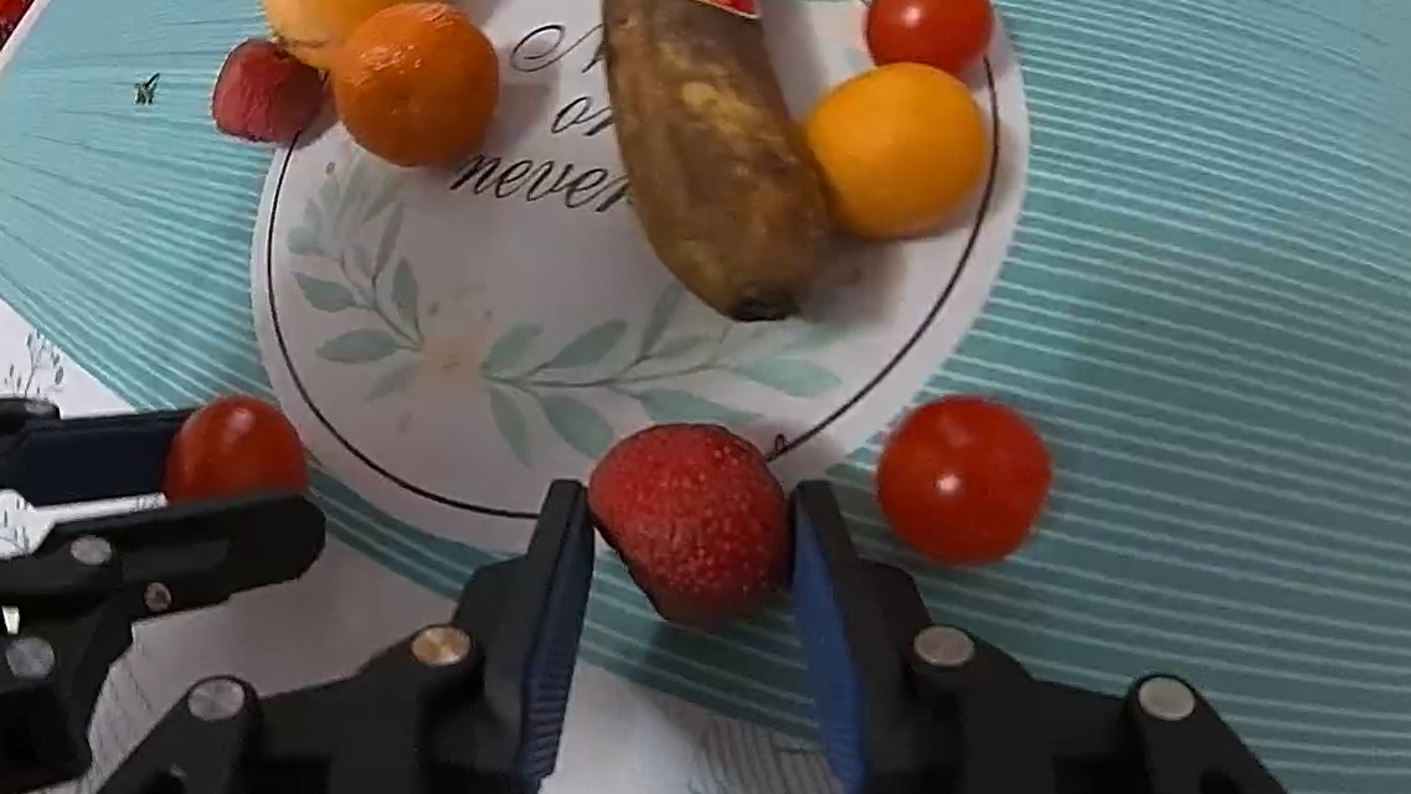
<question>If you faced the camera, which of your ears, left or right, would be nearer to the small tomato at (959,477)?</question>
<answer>left</answer>
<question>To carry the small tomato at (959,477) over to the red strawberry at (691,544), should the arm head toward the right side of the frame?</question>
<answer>no</answer>
